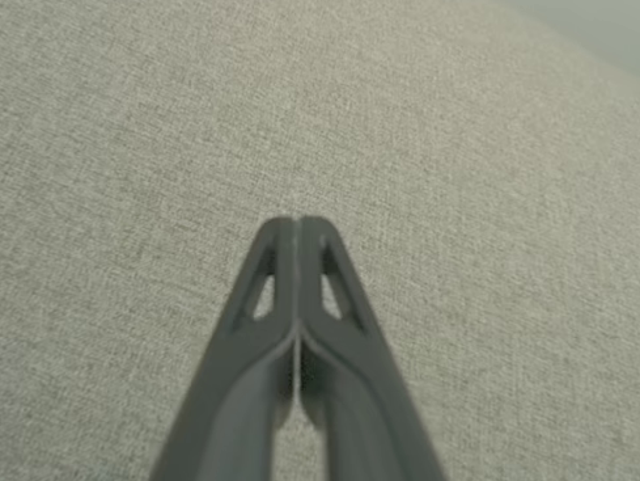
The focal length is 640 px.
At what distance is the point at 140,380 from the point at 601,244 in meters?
0.201

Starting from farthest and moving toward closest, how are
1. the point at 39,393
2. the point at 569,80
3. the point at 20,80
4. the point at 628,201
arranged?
the point at 569,80 > the point at 628,201 > the point at 20,80 > the point at 39,393

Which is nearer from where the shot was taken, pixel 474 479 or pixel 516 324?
pixel 474 479

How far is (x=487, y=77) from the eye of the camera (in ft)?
1.053

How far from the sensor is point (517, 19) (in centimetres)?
40.7

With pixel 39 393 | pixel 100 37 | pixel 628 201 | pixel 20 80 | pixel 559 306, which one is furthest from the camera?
pixel 628 201

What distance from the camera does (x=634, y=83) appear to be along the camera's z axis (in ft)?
1.430

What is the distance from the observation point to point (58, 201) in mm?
175

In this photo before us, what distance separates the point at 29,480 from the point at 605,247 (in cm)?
23.4

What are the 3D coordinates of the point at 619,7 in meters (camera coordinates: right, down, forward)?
(0.339, -0.265, 0.723)

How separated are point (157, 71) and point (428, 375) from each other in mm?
135

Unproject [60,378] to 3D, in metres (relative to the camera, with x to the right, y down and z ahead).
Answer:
(-0.064, 0.034, 0.155)

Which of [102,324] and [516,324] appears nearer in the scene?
[102,324]

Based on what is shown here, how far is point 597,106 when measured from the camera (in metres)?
0.364

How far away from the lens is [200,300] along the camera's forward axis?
0.180m

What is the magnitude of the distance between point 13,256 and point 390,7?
0.235 m

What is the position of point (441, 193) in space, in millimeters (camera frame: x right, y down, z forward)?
(47, -19, 247)

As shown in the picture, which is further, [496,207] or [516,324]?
[496,207]

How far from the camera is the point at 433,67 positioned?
299 millimetres

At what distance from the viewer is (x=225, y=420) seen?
0.066 m

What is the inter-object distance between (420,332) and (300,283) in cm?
13.1

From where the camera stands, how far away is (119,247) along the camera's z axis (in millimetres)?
176

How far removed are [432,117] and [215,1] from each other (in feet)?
0.338
